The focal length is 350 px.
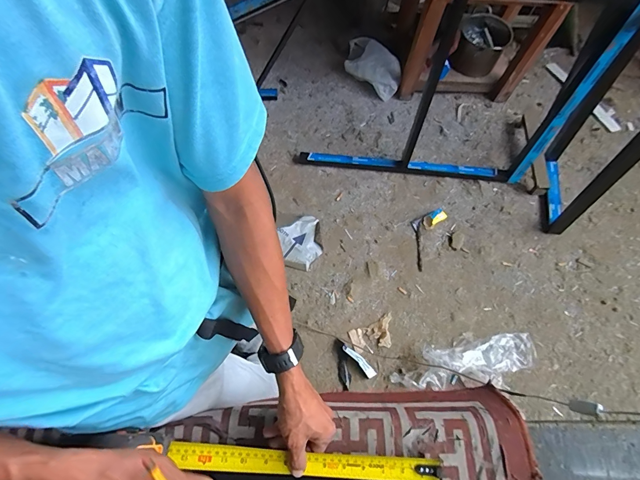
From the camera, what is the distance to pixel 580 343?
126.4 cm

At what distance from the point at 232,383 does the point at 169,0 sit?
1.813 feet

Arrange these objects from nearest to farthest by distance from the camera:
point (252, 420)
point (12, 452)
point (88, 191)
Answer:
point (88, 191) → point (12, 452) → point (252, 420)

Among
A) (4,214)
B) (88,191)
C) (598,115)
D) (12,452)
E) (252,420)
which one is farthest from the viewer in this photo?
(598,115)

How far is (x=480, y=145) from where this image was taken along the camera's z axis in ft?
5.220

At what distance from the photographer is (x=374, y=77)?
5.290ft

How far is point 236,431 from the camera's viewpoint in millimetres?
482

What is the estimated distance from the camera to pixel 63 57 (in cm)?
16.0

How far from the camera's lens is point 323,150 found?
1553mm

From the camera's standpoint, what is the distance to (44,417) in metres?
0.304

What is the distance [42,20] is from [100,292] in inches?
7.20

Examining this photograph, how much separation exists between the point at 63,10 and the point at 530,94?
199.2 centimetres

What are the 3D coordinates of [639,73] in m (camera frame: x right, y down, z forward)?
(1.608, -0.839, 1.761)

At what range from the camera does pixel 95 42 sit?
17.1 centimetres

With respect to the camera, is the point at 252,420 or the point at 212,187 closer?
the point at 212,187

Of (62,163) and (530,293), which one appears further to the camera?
(530,293)

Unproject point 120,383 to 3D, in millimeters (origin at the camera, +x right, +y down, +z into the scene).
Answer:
(-189, 136, 332)

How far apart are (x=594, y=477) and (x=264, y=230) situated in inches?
21.64

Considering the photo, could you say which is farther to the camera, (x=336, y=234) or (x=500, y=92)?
(x=500, y=92)

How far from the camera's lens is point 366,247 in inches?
54.88

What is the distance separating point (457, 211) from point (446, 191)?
0.100 m

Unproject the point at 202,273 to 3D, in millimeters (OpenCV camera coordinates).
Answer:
(-124, 35, 370)

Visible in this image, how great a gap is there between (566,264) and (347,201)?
0.908m
